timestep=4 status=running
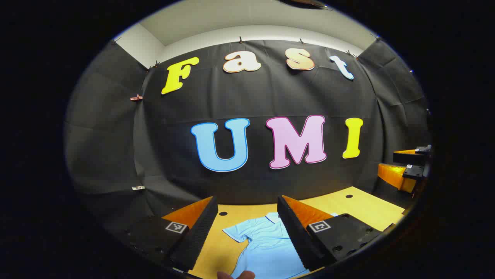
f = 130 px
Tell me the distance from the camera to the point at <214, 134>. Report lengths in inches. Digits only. 26.4
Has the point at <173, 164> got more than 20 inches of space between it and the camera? Yep
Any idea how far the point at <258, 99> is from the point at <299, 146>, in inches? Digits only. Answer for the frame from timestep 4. 15.0
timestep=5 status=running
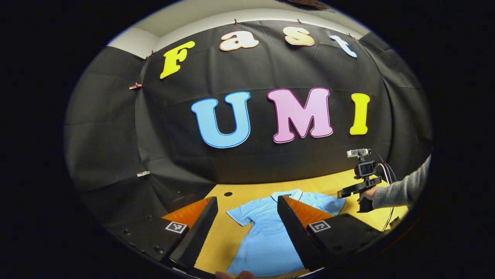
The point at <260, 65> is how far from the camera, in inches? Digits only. 22.2
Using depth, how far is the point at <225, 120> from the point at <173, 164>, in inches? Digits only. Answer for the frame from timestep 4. 18.0
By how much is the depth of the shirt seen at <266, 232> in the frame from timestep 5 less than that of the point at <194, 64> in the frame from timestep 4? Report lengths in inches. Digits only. 13.3
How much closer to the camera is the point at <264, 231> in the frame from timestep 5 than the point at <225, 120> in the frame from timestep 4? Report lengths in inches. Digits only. 12.5
